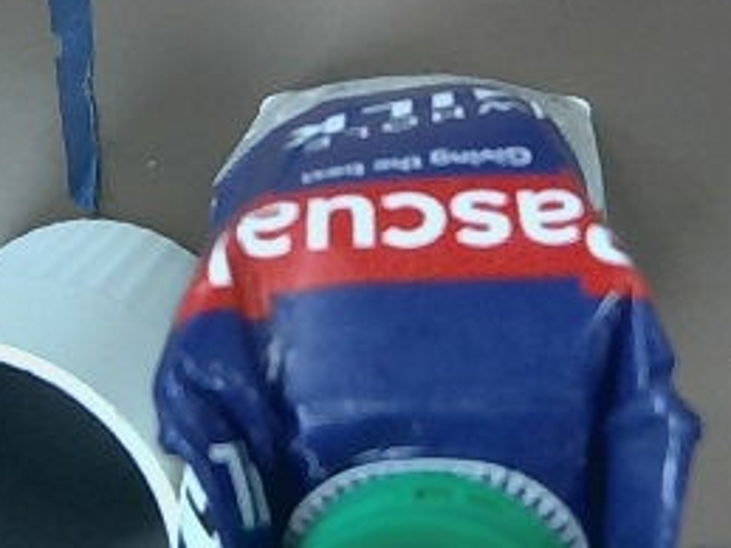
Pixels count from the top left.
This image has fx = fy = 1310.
distance from camera to pixel [393, 292] (cm) = 14
distance from camera to pixel [97, 357] (cm) = 23
distance from camera to pixel [49, 264] (cm) = 27
distance from camera to pixel [196, 153] (cm) = 31
distance from camera to pixel [475, 18] (cm) = 29
distance from camera to pixel [91, 329] (cm) = 24
